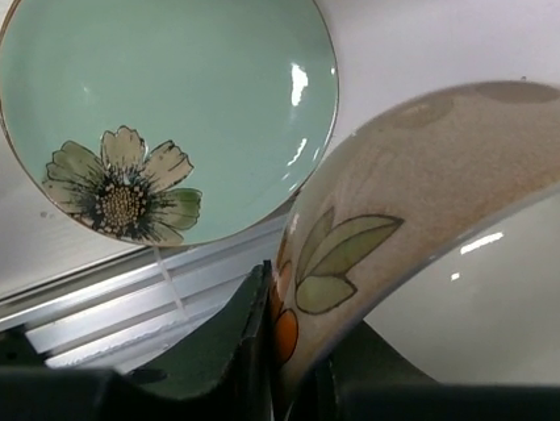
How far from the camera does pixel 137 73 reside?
312 millimetres

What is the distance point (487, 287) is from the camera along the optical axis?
158 millimetres

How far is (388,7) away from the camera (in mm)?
351

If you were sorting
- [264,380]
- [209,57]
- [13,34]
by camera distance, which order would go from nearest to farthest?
[264,380], [13,34], [209,57]

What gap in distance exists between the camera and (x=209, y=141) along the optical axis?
345 mm

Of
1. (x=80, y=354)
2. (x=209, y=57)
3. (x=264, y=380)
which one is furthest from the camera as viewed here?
(x=80, y=354)

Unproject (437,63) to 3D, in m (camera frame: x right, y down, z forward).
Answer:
(0.119, -0.111, 0.383)

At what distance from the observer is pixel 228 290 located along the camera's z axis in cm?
41.4

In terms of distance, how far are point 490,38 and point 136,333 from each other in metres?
0.357

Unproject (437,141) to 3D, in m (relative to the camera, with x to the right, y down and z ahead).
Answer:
(0.028, -0.012, 0.090)

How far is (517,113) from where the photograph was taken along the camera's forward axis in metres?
0.088

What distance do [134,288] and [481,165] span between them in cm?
34.1

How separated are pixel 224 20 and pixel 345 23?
0.282ft

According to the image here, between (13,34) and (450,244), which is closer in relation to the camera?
(450,244)

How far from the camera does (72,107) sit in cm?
30.7

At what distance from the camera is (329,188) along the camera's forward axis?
0.104 meters

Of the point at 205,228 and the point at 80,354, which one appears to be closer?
the point at 205,228

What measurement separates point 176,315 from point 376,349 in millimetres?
341

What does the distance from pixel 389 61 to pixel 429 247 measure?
322mm

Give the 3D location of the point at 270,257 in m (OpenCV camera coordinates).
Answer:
(-0.007, 0.037, 0.413)

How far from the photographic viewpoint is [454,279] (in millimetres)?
160

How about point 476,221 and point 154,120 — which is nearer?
point 476,221

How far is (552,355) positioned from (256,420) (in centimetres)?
10.6
